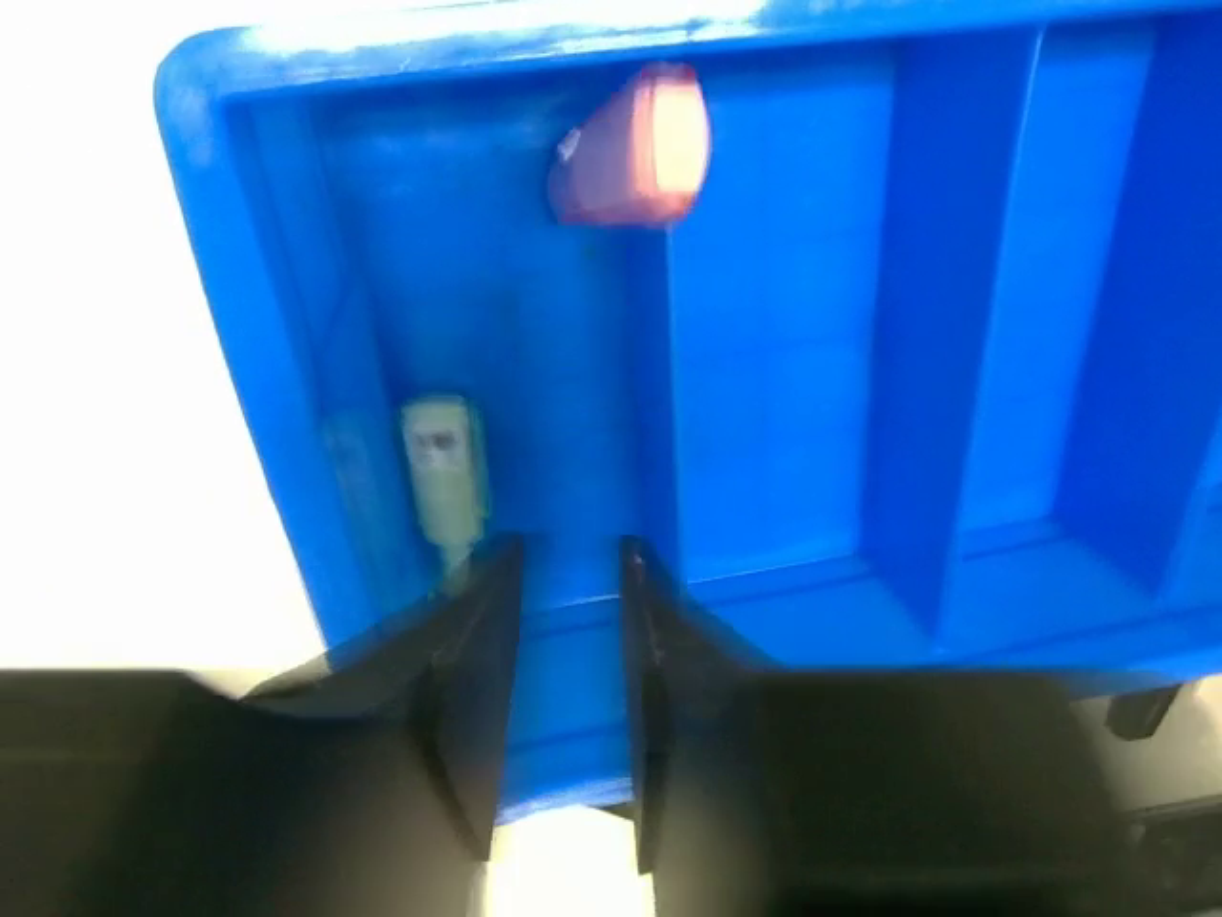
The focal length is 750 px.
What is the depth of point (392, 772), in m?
0.063
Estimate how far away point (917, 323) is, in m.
0.224
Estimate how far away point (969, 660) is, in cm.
23.7
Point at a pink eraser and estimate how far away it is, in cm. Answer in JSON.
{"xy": [634, 163], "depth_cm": 13.6}
